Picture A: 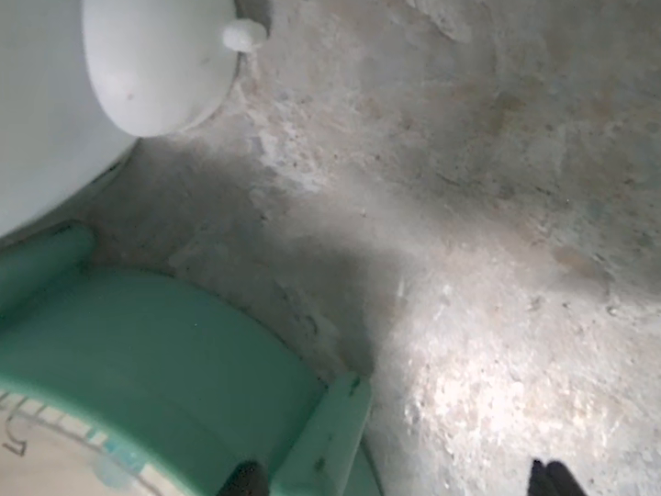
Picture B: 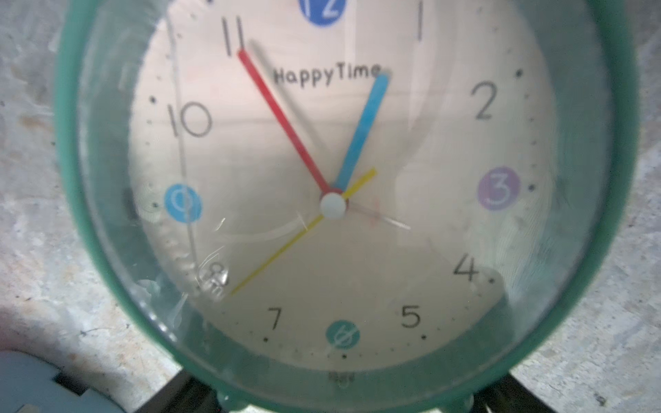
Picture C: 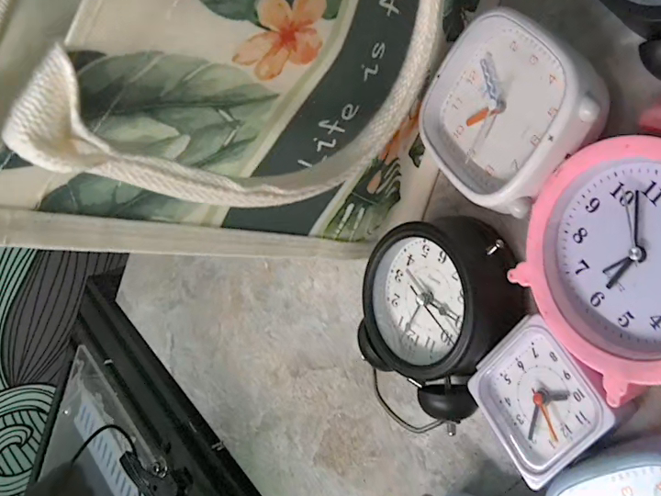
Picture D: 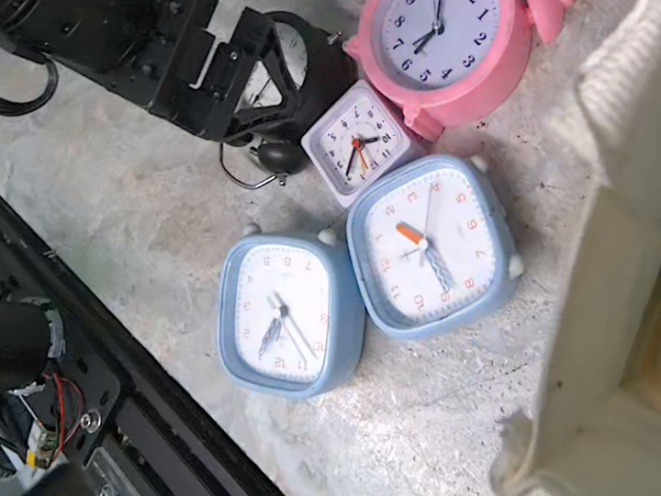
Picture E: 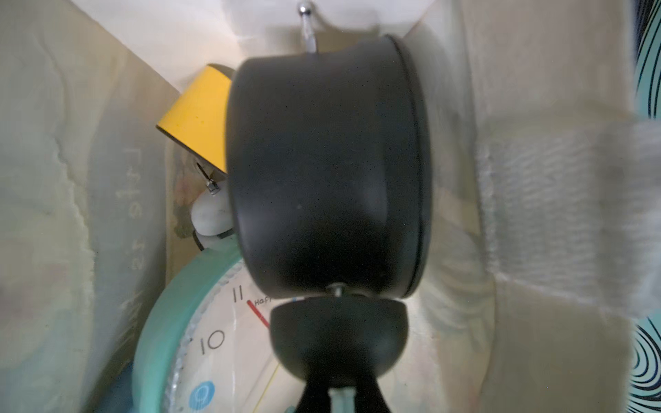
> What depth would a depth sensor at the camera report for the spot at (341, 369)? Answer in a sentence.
The distance between the camera and the spot at (341, 369) comes out to 64 mm.
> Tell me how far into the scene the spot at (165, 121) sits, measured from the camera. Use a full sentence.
Measured from the camera, the spot at (165, 121) is 111 mm away.
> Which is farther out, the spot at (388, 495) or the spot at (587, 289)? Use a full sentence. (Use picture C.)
From the camera's viewpoint, the farther of the spot at (388, 495) and the spot at (587, 289) is the spot at (388, 495).
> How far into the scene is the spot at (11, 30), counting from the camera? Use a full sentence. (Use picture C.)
Along the camera's viewing axis, the spot at (11, 30) is 296 mm out.
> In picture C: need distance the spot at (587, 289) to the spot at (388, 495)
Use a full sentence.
Measured point to point, the spot at (587, 289) and the spot at (388, 495) are 200 mm apart.
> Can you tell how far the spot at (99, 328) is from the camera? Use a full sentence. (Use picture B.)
The distance between the lens and the spot at (99, 328) is 114 mm.
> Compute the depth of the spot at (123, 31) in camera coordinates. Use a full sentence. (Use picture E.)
Looking through the camera, the spot at (123, 31) is about 97 mm away.
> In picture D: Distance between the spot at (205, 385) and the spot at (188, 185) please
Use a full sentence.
Going straight from the spot at (205, 385) to the spot at (188, 185) covers 143 mm.
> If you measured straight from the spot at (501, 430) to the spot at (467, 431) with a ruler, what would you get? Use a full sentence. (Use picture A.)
The 3D distance between the spot at (501, 430) and the spot at (467, 431) comes to 7 mm.
